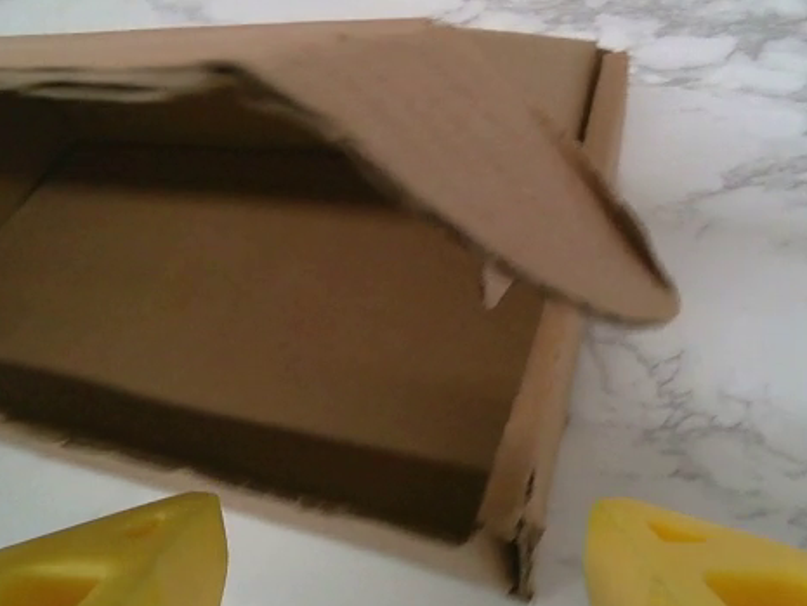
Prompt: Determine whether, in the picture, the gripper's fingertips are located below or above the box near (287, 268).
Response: In the picture, the gripper's fingertips are below the box near (287, 268).

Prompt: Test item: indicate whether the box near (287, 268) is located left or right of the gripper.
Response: Left, that's it.

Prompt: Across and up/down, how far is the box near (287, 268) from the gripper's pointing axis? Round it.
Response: You'd move 5 centimetres left and 4 centimetres down.

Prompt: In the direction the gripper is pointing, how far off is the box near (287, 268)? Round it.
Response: 17 centimetres forward.

